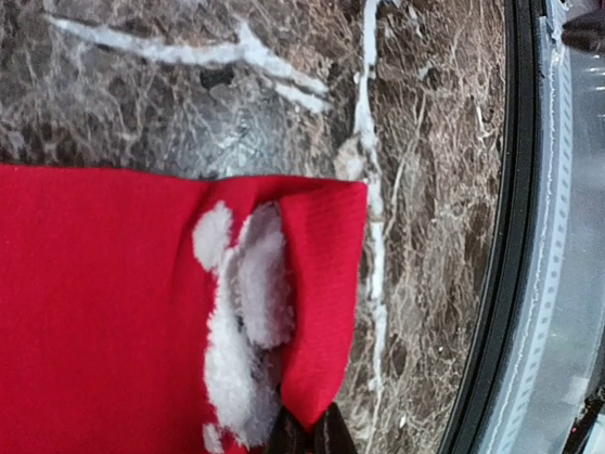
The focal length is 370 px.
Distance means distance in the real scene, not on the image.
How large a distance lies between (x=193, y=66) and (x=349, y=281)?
0.195 feet

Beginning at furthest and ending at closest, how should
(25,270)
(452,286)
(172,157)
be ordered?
1. (452,286)
2. (172,157)
3. (25,270)

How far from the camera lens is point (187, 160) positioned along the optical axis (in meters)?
0.08

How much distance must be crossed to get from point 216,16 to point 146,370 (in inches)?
3.14

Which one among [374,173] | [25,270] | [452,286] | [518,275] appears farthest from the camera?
[518,275]

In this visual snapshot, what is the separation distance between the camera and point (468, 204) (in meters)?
0.14

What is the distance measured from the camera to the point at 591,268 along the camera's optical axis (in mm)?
314

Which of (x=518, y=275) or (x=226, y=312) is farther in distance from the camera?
(x=518, y=275)

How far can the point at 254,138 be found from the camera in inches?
3.36

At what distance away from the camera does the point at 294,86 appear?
0.09 meters

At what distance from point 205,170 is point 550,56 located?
0.25 m

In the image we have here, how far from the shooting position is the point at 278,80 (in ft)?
0.29

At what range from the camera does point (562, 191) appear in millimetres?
216

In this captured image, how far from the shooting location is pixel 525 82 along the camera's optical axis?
178 mm

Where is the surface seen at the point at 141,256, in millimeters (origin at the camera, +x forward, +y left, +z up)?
(67, 31, -6)

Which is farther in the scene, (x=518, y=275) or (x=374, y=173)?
(x=518, y=275)

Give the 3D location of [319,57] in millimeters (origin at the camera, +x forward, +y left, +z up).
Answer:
(94, -5, 46)

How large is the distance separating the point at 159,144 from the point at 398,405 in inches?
4.85

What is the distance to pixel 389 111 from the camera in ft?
0.37

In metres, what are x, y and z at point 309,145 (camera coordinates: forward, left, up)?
(0.095, -0.002, 0.021)

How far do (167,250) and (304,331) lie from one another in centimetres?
3.3

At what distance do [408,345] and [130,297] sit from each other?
0.327ft

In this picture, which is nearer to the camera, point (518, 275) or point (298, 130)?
point (298, 130)
